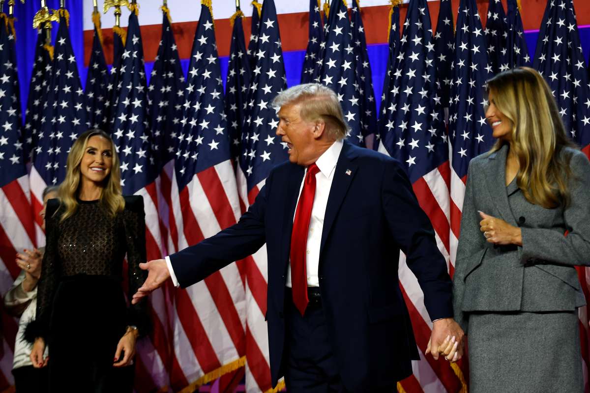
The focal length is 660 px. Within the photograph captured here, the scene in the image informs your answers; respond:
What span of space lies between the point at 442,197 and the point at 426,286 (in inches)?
71.7

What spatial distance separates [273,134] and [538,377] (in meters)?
2.48

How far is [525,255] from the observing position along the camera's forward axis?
2320 millimetres

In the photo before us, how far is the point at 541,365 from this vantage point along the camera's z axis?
2307 millimetres

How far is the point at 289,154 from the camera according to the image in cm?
274

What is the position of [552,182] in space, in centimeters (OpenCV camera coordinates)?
(93, -5, 238)

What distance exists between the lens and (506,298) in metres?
2.36

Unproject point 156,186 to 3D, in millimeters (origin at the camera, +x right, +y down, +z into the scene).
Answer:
(-955, -69, 4531)

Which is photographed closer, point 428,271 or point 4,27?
point 428,271

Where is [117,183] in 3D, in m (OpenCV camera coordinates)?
(-0.99, -0.07, 3.67)

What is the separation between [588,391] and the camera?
13.3 ft

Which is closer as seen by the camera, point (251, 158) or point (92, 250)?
point (92, 250)

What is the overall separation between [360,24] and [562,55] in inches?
52.1

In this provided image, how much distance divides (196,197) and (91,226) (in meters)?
1.00

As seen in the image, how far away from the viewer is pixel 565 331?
7.59 ft

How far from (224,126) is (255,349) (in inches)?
58.9

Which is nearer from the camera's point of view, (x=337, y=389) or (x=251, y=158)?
(x=337, y=389)

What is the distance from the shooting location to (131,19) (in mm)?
4684

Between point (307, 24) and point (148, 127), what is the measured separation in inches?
56.5

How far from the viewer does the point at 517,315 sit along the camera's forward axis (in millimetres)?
2367

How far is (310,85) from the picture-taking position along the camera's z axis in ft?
9.38

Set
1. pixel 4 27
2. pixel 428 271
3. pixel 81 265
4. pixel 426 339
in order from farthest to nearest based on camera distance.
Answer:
1. pixel 4 27
2. pixel 426 339
3. pixel 81 265
4. pixel 428 271

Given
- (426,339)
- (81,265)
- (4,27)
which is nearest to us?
(81,265)
